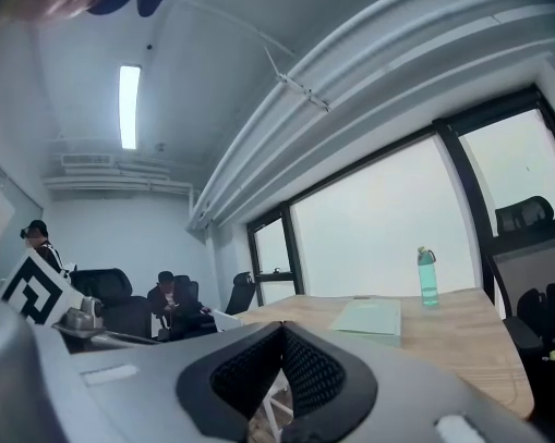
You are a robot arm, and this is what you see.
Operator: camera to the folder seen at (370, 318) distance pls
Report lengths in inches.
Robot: 18.6 inches
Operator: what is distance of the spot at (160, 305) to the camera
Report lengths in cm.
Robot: 146.4 centimeters
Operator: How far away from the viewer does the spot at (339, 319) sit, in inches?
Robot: 21.1 inches
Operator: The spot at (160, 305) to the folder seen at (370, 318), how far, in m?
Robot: 2.000 meters
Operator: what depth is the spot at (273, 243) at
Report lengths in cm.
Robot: 221.8 centimeters
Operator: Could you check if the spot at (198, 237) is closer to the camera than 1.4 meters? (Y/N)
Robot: N
